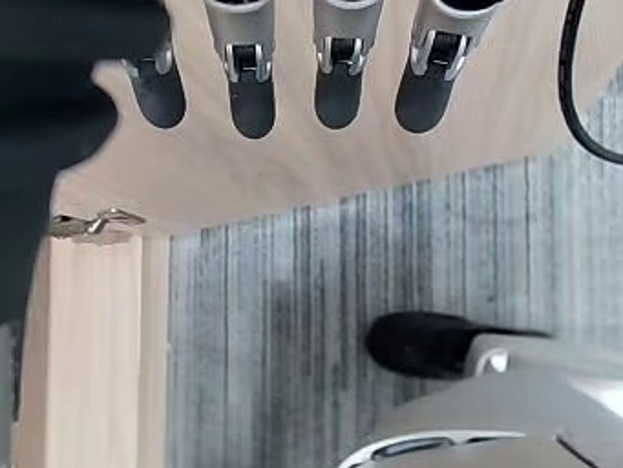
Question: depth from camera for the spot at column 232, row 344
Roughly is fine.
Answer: 64 centimetres

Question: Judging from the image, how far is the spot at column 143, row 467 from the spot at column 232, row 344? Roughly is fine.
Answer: 16 centimetres

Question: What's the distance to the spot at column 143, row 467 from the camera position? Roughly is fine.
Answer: 60 centimetres

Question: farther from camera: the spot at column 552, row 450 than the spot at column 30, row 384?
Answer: nope

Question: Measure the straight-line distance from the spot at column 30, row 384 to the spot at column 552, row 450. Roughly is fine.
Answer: 56 centimetres

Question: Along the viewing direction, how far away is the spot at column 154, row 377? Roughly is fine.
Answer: 62 centimetres

